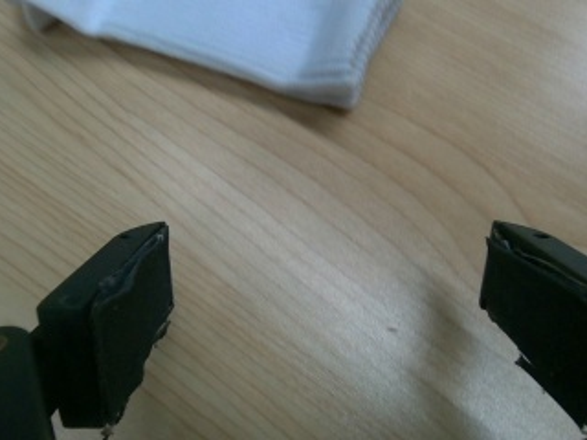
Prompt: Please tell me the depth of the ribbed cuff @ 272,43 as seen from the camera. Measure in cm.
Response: About 15.3cm.

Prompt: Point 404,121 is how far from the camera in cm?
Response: It's 14.5cm away.

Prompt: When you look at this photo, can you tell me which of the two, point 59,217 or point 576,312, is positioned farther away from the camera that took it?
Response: I think point 59,217.

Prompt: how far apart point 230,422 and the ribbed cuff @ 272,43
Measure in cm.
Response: Estimated: 13.1cm.

